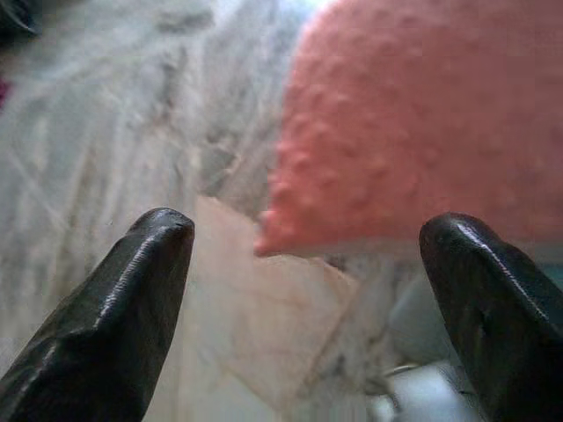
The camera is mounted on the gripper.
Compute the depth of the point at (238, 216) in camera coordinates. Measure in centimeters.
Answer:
64.9 cm
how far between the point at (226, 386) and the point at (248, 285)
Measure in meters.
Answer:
0.152 m
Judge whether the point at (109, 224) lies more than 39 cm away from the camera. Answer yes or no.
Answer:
yes
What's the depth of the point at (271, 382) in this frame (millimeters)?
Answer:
507 mm
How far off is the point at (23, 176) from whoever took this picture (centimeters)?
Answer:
90.7 cm
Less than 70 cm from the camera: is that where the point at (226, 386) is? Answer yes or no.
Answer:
yes
